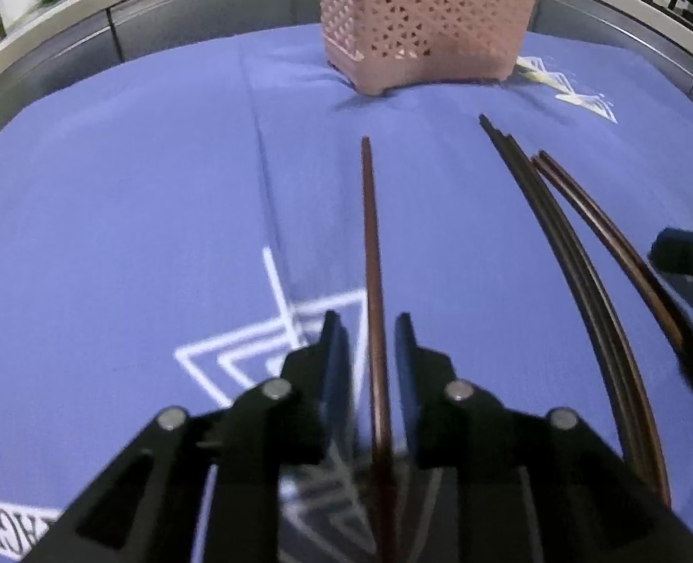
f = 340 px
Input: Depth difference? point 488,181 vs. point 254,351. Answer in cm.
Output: 5 centimeters.
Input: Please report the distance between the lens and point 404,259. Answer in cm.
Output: 15 centimeters.
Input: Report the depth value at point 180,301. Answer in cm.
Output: 14 centimeters.
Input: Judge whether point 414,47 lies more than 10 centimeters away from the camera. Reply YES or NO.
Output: YES.
